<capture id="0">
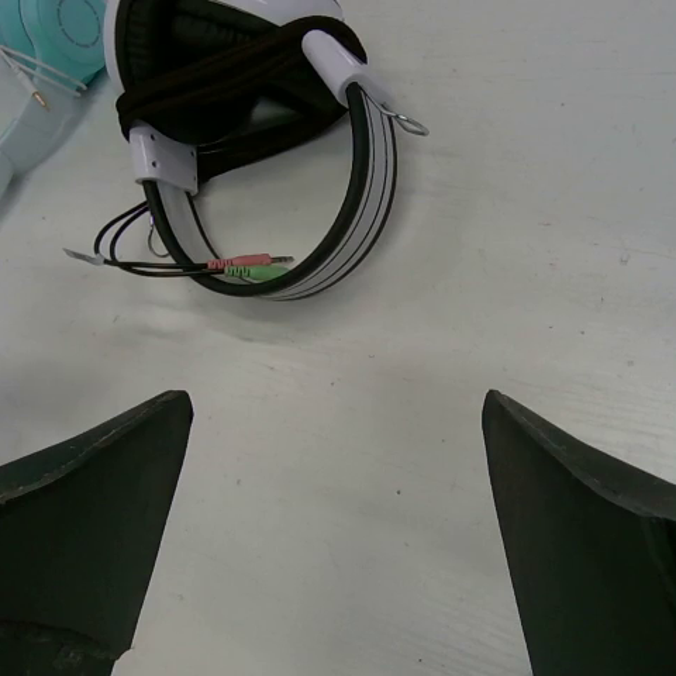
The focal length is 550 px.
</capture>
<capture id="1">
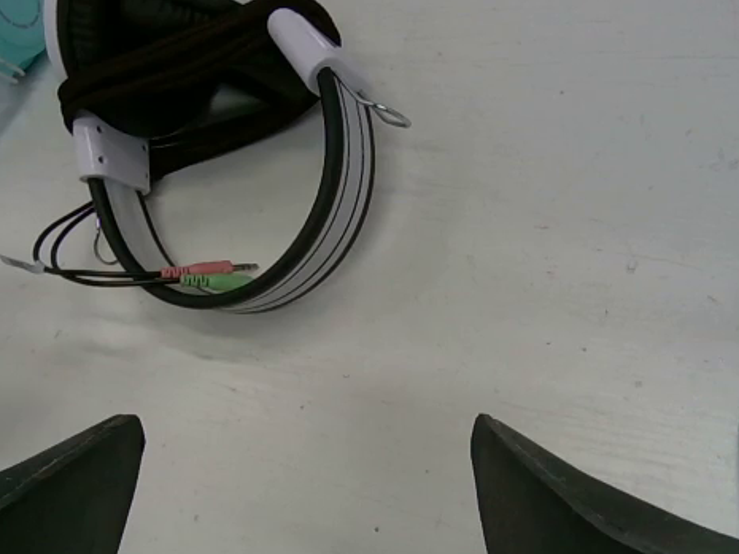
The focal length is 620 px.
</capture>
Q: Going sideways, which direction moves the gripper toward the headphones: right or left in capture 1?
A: left
